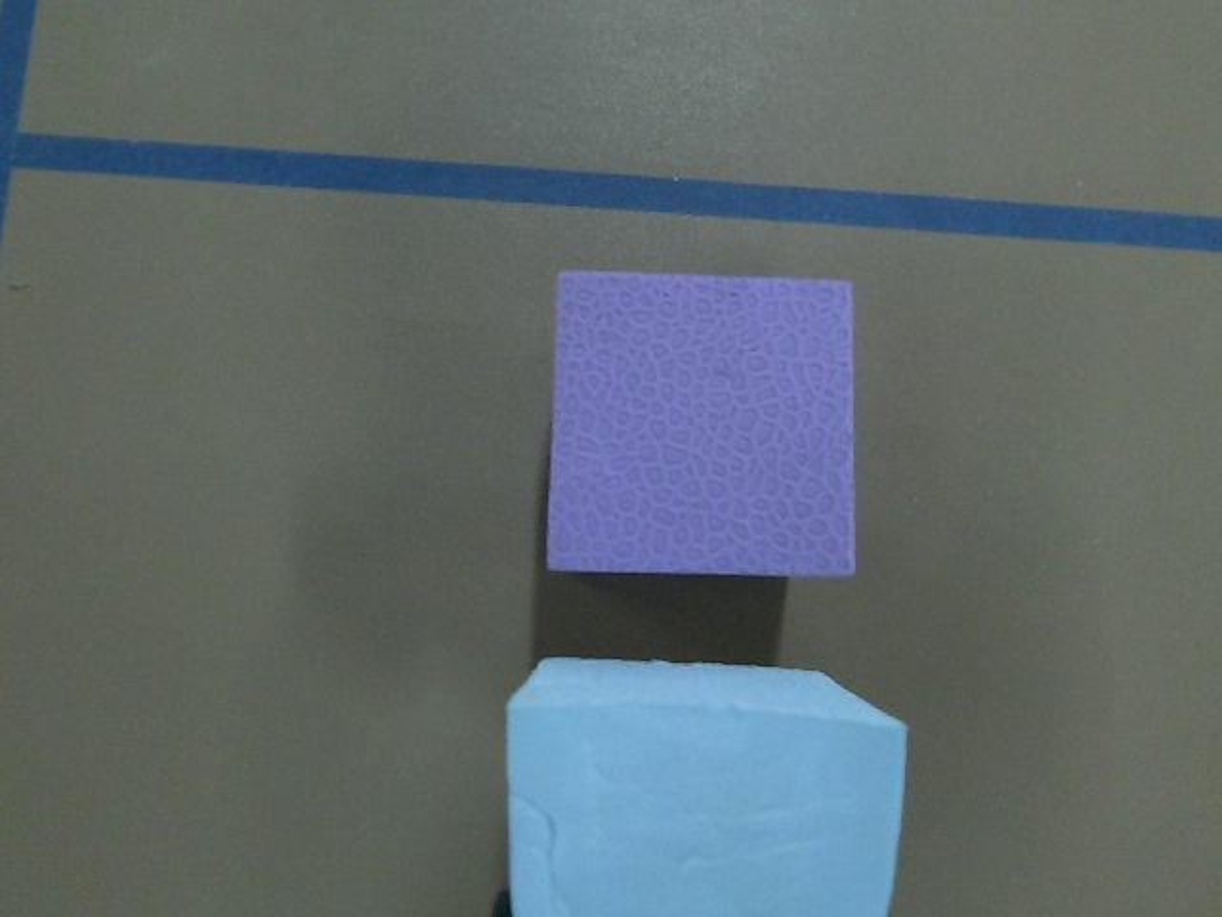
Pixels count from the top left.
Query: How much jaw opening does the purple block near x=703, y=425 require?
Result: 6.1 centimeters.
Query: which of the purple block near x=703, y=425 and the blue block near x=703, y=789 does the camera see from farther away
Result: The purple block.
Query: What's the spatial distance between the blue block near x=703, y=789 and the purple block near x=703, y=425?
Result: 7.1 centimeters.
